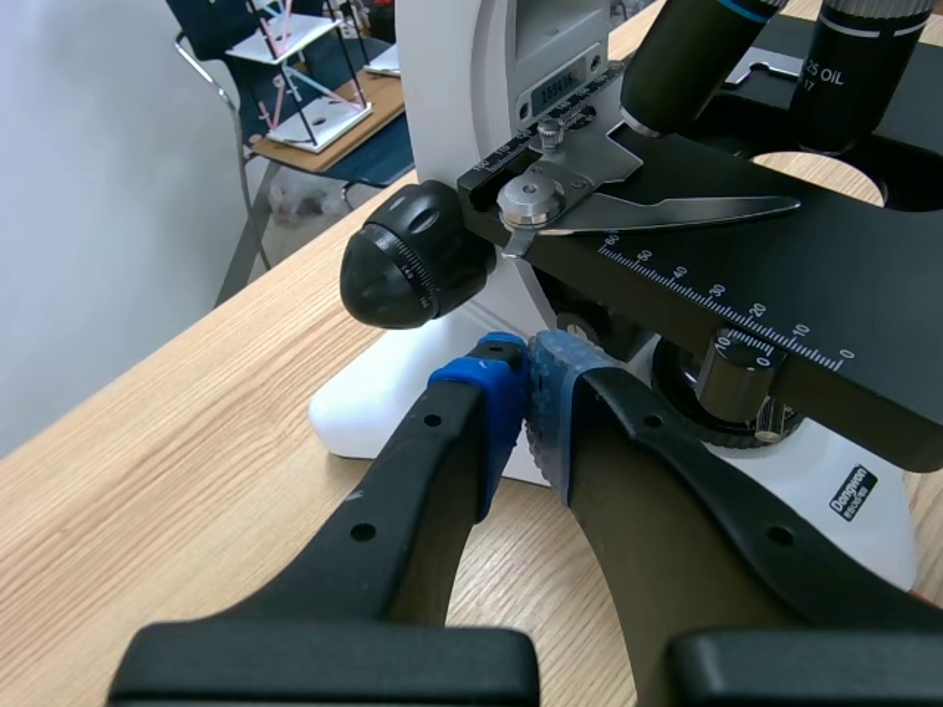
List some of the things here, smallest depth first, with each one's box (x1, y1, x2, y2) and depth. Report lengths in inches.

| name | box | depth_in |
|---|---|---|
| white microscope | [309, 0, 916, 589] | 7.6 |
| blue chair | [166, 0, 414, 268] | 41.6 |

